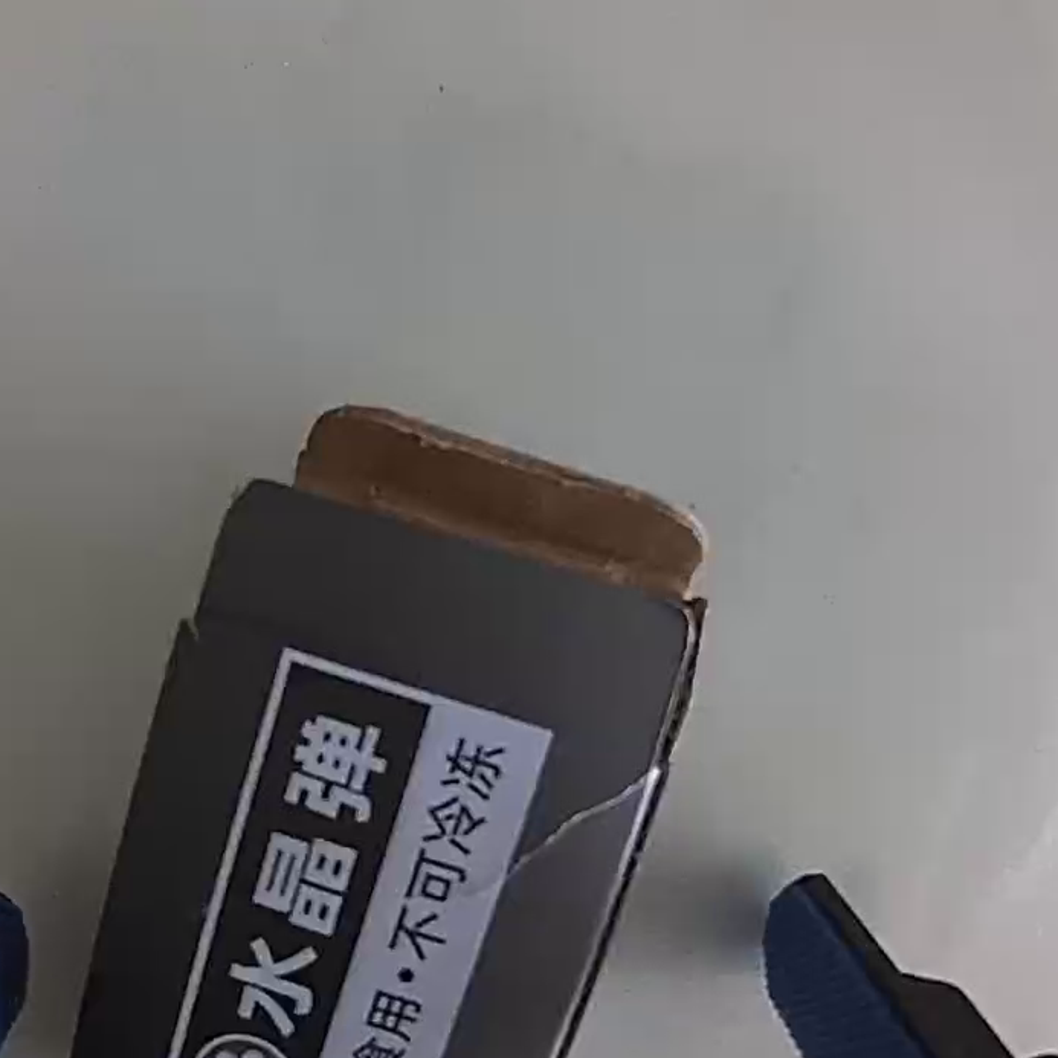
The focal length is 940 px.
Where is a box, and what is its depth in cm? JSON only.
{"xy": [422, 696], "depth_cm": 9.2}
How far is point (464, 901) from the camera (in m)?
0.091
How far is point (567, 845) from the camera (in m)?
0.091
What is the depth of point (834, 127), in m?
0.118
